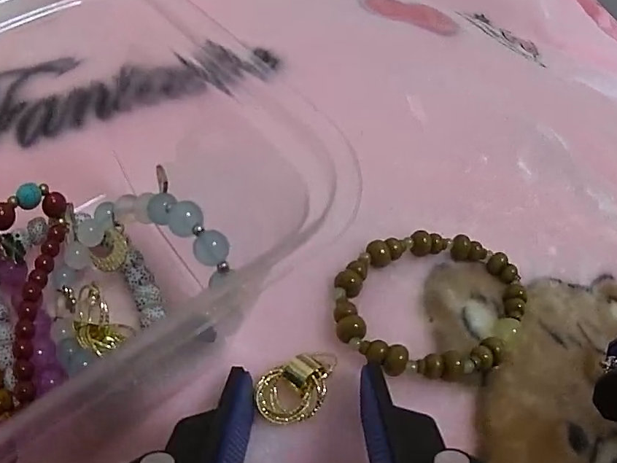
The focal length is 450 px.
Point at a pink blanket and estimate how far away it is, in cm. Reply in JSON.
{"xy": [497, 111], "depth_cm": 23.1}
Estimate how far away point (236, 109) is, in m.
0.18
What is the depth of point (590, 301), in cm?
17.0
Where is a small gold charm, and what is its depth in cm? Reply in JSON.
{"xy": [302, 377], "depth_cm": 12.2}
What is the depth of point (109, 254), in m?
0.12
